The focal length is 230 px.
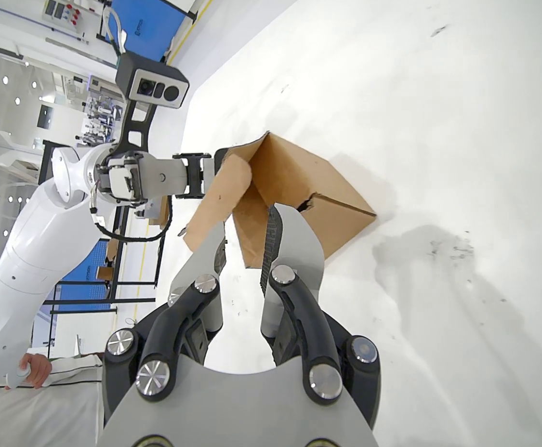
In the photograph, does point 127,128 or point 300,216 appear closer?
point 300,216

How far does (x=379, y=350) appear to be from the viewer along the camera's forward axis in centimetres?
18.0

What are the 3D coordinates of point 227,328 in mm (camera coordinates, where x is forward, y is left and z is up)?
(331, 68, -153)

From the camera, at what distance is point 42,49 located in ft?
8.495

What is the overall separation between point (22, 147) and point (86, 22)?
2858 mm

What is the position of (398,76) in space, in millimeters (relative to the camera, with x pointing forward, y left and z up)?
(197, -106, 123)

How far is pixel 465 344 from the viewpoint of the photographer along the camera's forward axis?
14.4 cm

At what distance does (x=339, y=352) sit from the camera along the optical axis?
0.074m

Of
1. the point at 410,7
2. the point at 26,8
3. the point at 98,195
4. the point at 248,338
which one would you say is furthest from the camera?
the point at 26,8

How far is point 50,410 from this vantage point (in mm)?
526

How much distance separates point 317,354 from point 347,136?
212mm

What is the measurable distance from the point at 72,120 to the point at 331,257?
5.551 meters

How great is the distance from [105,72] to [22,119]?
232.8 centimetres

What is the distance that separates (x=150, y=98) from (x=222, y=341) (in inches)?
12.83

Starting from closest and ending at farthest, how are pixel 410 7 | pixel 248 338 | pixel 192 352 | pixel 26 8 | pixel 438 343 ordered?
pixel 192 352 < pixel 438 343 < pixel 410 7 < pixel 248 338 < pixel 26 8

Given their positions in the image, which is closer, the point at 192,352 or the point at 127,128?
the point at 192,352

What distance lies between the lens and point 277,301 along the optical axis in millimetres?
85

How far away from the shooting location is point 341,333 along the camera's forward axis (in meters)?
0.079

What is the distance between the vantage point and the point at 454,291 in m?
0.152

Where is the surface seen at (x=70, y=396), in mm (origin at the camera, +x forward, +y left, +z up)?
(568, 562, -489)

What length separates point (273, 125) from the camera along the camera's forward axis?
31.7 centimetres
